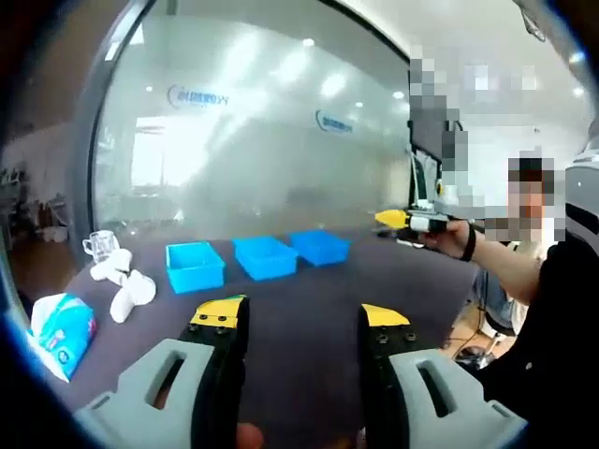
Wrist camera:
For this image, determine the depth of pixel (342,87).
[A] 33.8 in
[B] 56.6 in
A
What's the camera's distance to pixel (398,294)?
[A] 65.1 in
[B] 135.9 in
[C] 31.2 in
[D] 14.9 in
D
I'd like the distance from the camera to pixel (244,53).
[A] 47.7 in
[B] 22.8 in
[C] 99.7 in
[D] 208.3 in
B
